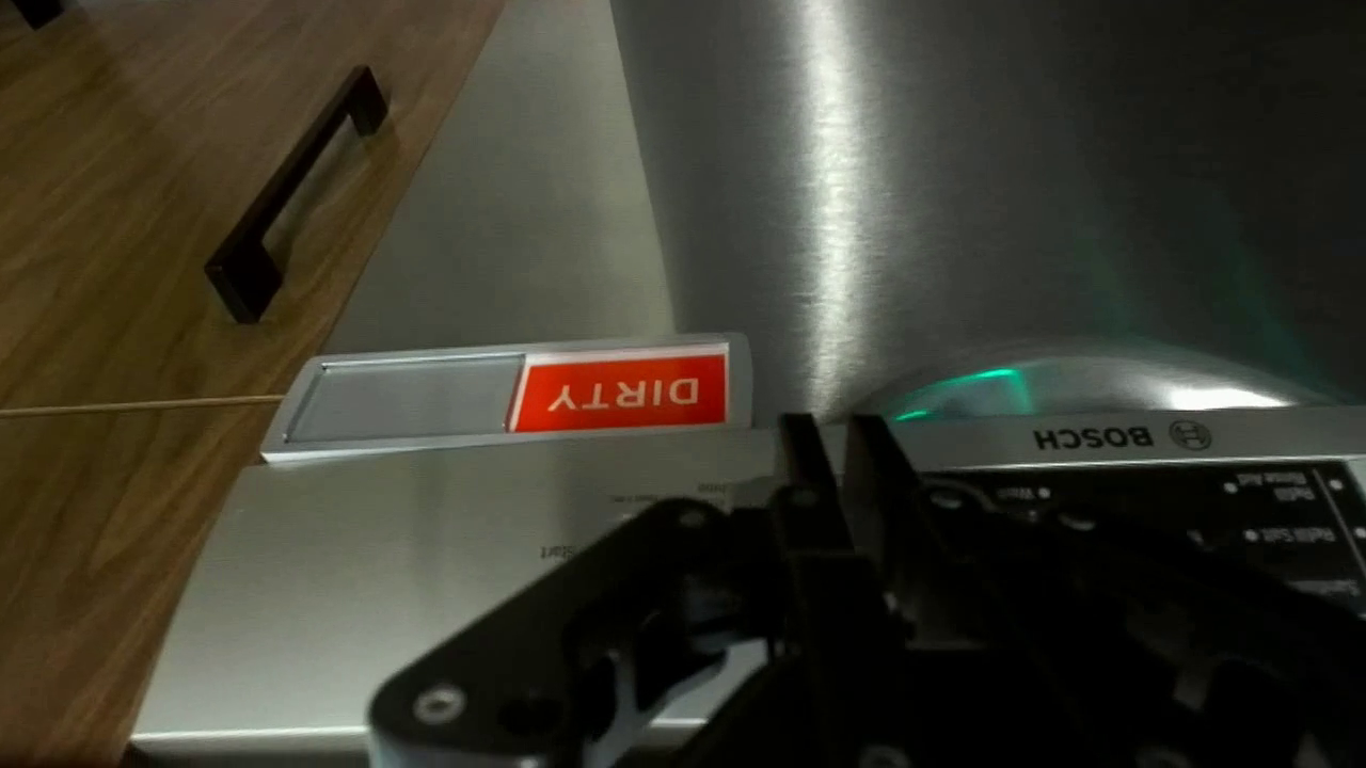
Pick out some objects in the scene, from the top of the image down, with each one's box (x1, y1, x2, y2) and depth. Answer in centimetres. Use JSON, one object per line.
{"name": "wooden cabinet", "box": [0, 0, 501, 411], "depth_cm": 54.5}
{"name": "stainless steel dishwasher", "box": [134, 0, 1366, 765], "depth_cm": 35.0}
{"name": "black cabinet handle", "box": [205, 66, 387, 323], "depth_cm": 37.4}
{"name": "red dirty sign magnet", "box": [507, 345, 729, 433], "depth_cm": 28.6}
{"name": "wooden cabinet", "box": [0, 405, 273, 765], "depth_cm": 30.1}

